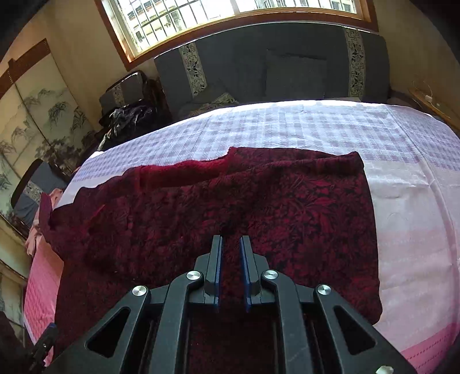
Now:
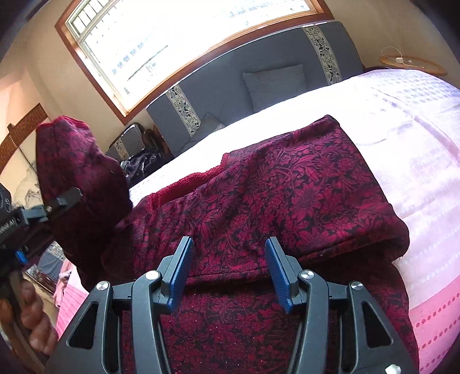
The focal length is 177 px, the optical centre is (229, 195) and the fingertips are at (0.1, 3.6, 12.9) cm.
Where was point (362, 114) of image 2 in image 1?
[383, 157]
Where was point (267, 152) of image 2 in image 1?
[283, 173]
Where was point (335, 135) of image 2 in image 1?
[357, 182]
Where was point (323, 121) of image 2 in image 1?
[350, 160]
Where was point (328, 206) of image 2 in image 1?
[328, 270]
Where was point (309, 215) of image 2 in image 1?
[311, 274]
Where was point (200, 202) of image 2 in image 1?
[197, 204]
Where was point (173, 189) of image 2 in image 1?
[166, 173]
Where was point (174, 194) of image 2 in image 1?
[167, 179]
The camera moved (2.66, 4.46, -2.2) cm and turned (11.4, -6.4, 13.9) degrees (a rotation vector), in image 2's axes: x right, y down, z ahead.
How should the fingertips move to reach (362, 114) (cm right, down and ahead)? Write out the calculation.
Same point in image 1: (383, 157)
Lens distortion: too large to triangulate
Estimated depth ≈ 18.7 cm
Right of the camera ≈ 19.7 cm
Down from the camera ≈ -12.0 cm
From the fingertips = (right, down, depth) - fingertips = (19.7, -12.0, 18.7) - (0.1, 3.6, 12.9) = (19.6, -15.6, 5.8) cm
Is that point where the fingertips would close? no
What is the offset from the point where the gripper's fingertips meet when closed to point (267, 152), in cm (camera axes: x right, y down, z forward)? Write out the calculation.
Same point in image 1: (283, 173)
Lens distortion: small
With the camera's turn undone = (283, 173) rotated by (-11.4, 6.4, -13.9) degrees = (302, 193)
Parallax in y = 193 - 152 = 41 px
Pixels from centre = 193 - 195 = -2 px
Depth = (focal length · move down - pixels from centre · move ahead) / parallax = (177 · 4.46 - (-2) · (-2.2)) / 41 = (789.42 - 4.4) / 41 = 785.02 / 41 = 19.1 cm
Right of the camera ≈ 4.3 cm
Down from the camera ≈ -4.8 cm
From the fingertips = (right, down, depth) - fingertips = (4.3, -4.8, 19.1) - (0.1, 3.6, 12.9) = (4.2, -8.4, 6.2) cm
Is that point where the fingertips would close? no
